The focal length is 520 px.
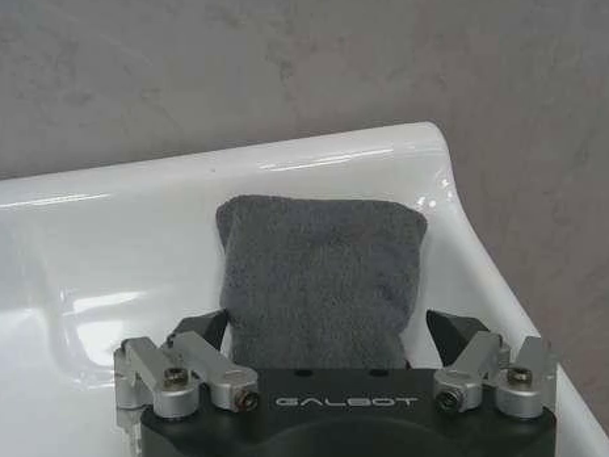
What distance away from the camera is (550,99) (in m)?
0.307

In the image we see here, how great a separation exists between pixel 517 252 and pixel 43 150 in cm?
33.5

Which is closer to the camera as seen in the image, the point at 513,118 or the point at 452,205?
the point at 452,205

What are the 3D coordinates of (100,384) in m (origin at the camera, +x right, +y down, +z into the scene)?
(-0.098, 0.075, 0.248)

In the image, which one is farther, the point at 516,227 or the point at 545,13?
the point at 516,227

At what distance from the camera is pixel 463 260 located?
9.75 inches

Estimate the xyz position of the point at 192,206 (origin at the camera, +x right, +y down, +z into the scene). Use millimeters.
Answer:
(-58, -11, 263)

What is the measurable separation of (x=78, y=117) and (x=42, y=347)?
0.120 metres

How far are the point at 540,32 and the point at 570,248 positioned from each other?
203mm

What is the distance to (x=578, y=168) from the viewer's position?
35.2 centimetres

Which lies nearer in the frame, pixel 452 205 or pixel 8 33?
pixel 8 33

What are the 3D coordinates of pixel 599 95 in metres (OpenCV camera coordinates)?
(0.183, -0.083, 0.313)

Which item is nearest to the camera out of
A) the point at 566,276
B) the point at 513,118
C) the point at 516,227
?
the point at 513,118

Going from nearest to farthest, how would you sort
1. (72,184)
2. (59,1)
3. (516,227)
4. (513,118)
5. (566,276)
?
1. (59,1)
2. (72,184)
3. (513,118)
4. (516,227)
5. (566,276)

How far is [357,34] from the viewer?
253 millimetres

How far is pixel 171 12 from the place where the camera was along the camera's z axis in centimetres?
22.6

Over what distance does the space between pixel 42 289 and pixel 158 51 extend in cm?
13.7

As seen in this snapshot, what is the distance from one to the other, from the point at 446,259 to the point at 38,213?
7.98 inches

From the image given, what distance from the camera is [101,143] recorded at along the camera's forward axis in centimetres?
26.2

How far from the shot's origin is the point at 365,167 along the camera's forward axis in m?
0.274

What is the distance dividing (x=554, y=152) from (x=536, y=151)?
15 mm

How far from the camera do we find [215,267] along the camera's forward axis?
26.5 cm

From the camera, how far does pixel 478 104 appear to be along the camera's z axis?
29.8 centimetres
